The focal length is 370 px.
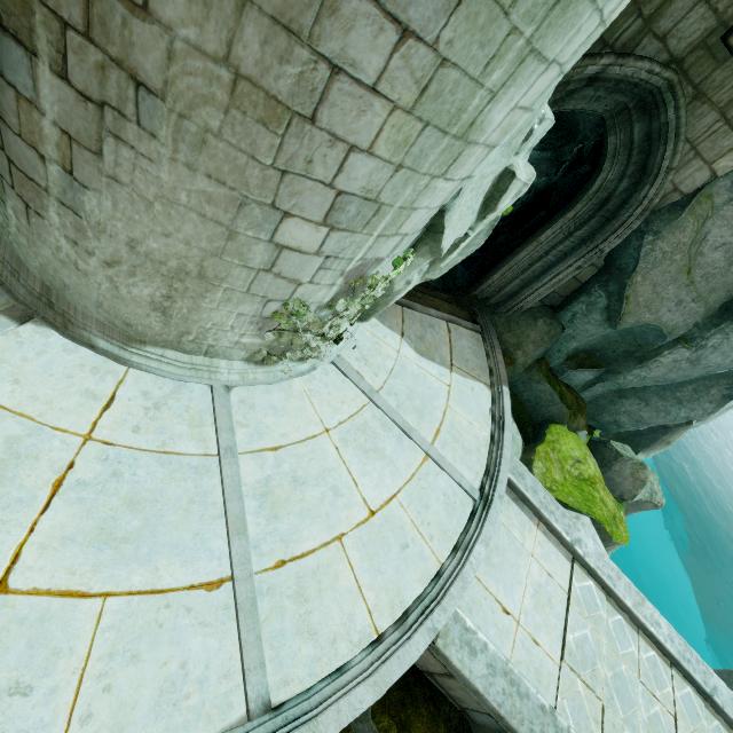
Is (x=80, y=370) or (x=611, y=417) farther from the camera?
(x=611, y=417)

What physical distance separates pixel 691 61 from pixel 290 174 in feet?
22.9

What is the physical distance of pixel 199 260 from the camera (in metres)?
3.64

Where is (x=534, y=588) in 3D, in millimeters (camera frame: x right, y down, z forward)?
(3042, 4018, 6645)

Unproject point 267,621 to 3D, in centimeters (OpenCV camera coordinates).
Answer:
(-111, 286, 412)

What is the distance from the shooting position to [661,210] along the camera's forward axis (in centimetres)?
741

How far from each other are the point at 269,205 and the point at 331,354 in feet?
11.6

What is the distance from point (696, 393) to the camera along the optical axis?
10.1 metres

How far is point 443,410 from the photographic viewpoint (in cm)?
754

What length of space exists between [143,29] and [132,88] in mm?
385

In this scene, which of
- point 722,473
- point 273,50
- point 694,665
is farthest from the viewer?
point 722,473

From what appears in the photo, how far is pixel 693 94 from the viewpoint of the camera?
234 inches

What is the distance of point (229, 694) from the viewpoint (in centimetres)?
365

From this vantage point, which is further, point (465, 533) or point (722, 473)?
point (722, 473)

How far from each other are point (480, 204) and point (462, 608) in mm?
6039

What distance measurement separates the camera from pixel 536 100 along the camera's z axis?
3500mm

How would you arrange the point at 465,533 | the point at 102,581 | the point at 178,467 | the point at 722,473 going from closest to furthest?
the point at 102,581
the point at 178,467
the point at 465,533
the point at 722,473

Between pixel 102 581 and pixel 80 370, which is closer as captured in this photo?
pixel 102 581

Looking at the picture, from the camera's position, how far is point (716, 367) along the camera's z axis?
921 centimetres

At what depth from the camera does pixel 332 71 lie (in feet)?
7.95

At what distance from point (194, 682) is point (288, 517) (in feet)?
5.81

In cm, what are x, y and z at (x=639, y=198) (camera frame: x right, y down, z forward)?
(549, -337, 737)

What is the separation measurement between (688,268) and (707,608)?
34934mm
